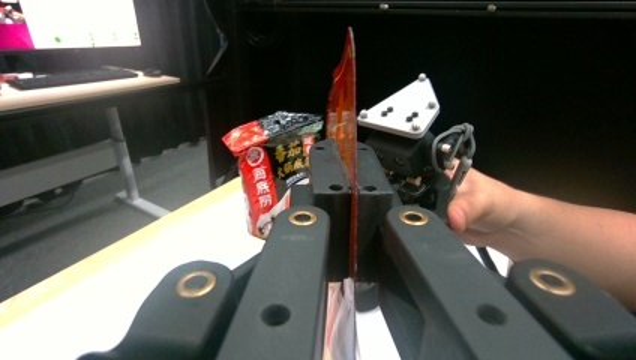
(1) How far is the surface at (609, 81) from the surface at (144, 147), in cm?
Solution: roughly 250.5cm
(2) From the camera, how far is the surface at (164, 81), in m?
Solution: roughly 1.364m
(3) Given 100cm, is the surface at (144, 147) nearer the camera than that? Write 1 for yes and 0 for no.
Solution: 0
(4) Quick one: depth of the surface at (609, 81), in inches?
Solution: roughly 31.2in
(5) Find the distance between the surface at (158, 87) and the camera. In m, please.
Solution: roughly 1.260m
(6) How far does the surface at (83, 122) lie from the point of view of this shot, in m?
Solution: roughly 1.916m
